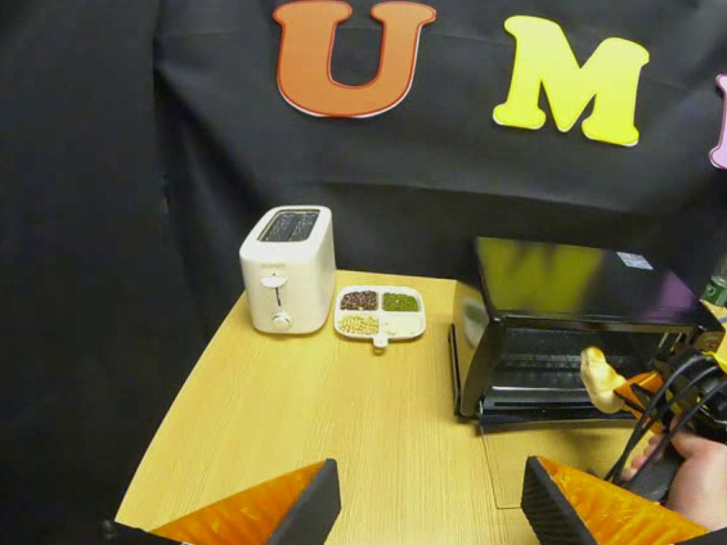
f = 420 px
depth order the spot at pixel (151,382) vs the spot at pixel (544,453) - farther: spot at pixel (151,382)
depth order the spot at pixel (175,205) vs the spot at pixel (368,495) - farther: spot at pixel (175,205)
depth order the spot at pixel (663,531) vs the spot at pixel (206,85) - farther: spot at pixel (206,85)
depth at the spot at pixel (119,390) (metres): 0.708
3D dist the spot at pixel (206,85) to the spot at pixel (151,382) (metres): 0.689
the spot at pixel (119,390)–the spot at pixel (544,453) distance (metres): 0.785
